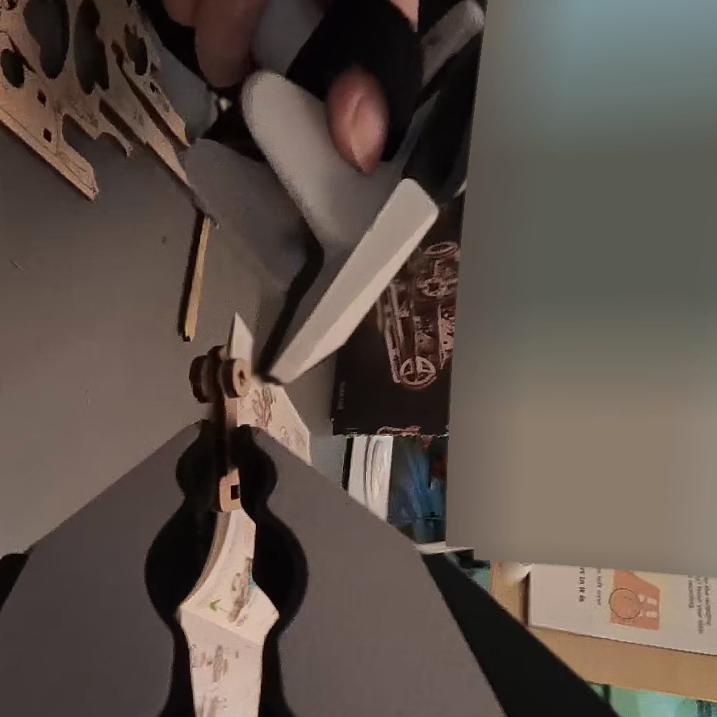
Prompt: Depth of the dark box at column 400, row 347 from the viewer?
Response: ~514 mm

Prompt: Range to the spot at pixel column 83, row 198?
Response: ~216 mm

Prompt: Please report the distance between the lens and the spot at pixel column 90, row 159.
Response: ~221 mm

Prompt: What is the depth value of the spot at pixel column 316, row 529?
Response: ~97 mm

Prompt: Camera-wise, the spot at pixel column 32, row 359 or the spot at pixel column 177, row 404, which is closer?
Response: the spot at pixel column 32, row 359

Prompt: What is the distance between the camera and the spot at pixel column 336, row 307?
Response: ~172 mm

